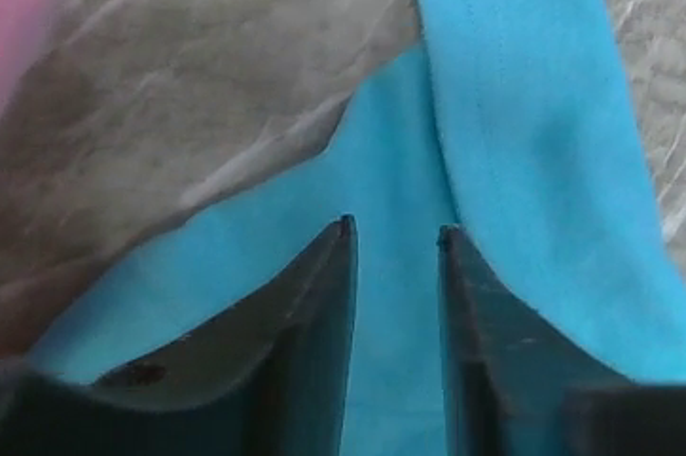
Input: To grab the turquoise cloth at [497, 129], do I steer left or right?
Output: Right.
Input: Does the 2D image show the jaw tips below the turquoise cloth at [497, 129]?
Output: Yes.
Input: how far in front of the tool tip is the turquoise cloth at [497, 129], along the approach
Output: Approx. 4.1 cm.
